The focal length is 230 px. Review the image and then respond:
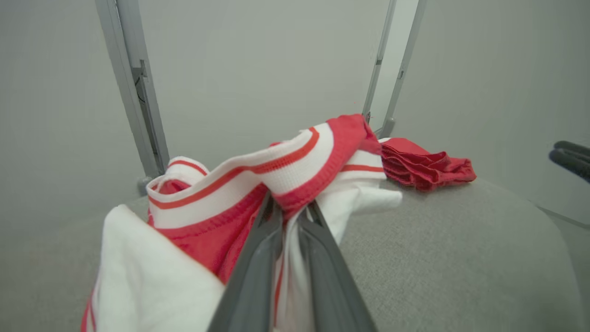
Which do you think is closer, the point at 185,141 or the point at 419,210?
the point at 419,210

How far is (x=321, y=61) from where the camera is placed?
830mm

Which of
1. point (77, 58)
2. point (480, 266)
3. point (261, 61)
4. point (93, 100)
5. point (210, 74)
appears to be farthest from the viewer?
point (261, 61)

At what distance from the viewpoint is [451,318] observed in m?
0.199

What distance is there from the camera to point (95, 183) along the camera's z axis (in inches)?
18.96

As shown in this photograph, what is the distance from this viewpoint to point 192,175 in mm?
149

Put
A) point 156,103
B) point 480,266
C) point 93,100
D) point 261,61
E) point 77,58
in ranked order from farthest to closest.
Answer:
1. point 261,61
2. point 156,103
3. point 93,100
4. point 77,58
5. point 480,266

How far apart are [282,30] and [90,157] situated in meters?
0.591

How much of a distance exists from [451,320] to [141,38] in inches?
25.93

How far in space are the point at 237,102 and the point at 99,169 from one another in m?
0.373

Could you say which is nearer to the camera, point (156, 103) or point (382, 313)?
point (382, 313)

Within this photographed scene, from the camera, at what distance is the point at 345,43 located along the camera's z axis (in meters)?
0.883

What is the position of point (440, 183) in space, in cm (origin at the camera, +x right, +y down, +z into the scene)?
(23.6, 1.3, 36.5)

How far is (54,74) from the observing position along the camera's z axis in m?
0.367

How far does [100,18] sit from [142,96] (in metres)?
0.151

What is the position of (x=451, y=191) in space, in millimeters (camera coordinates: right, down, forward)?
(267, 28, 385)

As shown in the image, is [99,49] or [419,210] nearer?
[419,210]

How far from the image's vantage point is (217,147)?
680 mm

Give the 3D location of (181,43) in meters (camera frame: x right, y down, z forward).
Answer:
(-0.257, -0.297, 0.499)

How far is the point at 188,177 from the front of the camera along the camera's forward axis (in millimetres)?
146

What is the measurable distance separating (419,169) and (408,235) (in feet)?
0.391

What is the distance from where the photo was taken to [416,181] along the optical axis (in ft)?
1.155

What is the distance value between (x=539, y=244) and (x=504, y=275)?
11.4 cm
